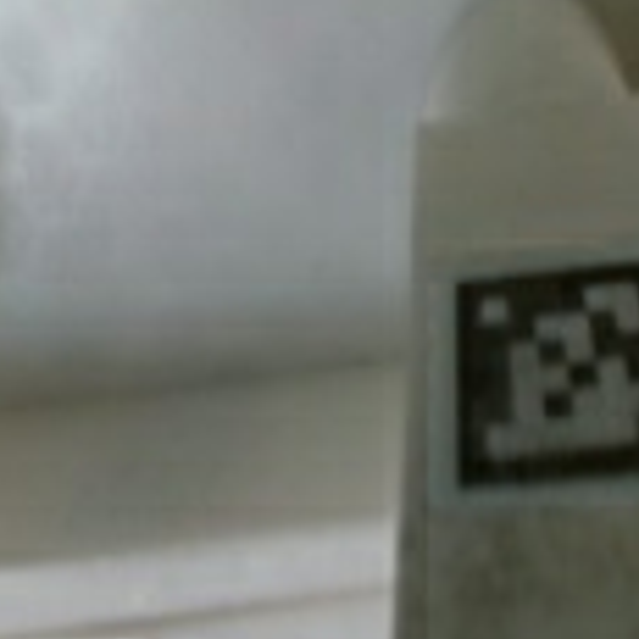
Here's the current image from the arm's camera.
Given the spot at (147, 569) and the spot at (613, 547), return the one farther from the camera.
=> spot at (147, 569)
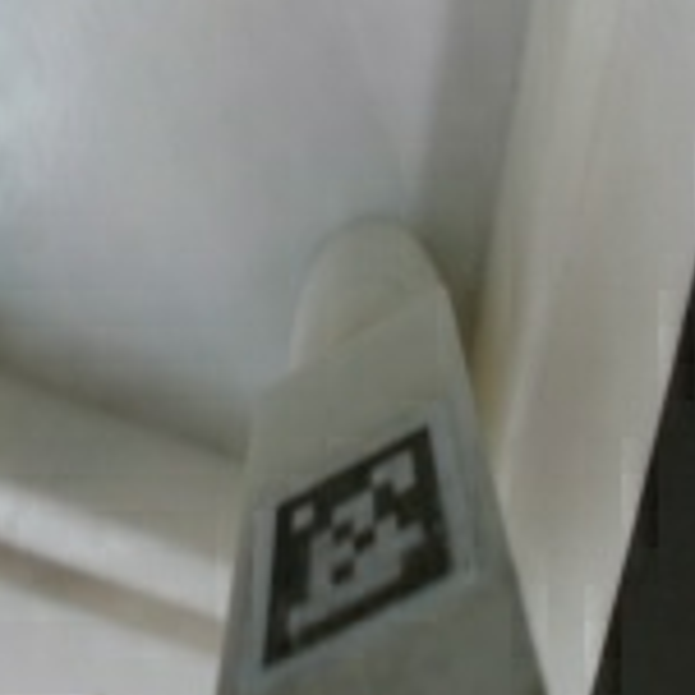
Given the spot at (568, 121) and the spot at (292, 158), return the one farther from the camera.
=> spot at (292, 158)
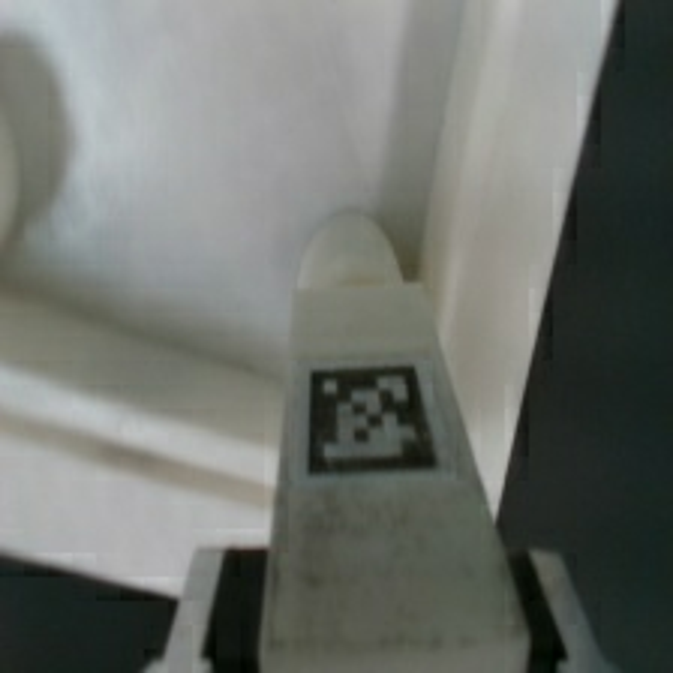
Given the spot at (611, 473) and the spot at (452, 181), return the one farther from the camera.
=> spot at (611, 473)
